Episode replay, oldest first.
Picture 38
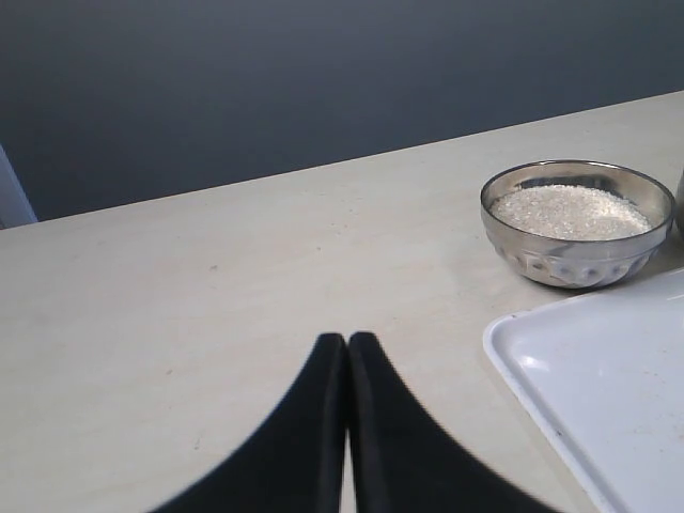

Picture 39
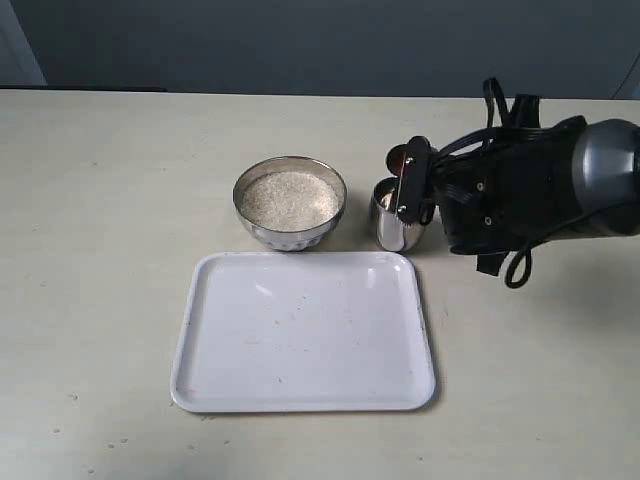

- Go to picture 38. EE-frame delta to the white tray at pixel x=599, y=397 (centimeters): 16.2 to the right; 14.3 down; 17.8 forward
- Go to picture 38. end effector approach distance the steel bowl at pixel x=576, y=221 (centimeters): 33.4
